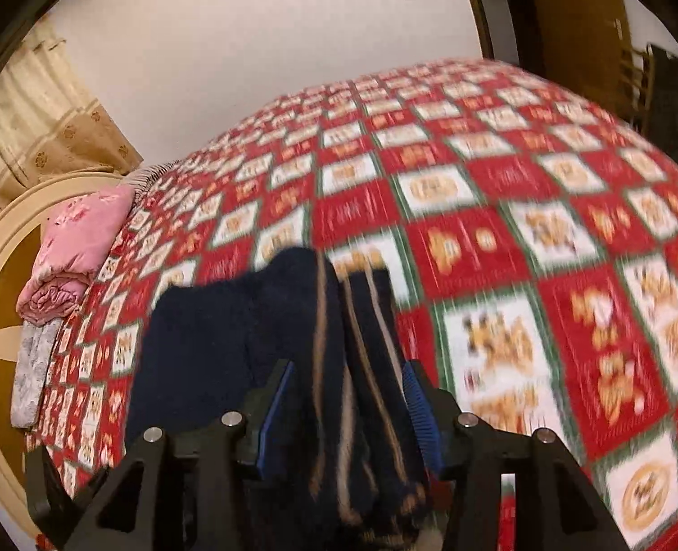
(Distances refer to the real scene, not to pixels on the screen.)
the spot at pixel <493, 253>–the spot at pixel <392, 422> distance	6.4 in
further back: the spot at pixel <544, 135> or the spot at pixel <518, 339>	the spot at pixel <544, 135>
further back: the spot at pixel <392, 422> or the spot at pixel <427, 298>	the spot at pixel <427, 298>
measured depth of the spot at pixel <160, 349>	8.1 in
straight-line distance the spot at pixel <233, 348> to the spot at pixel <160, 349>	3.5 in
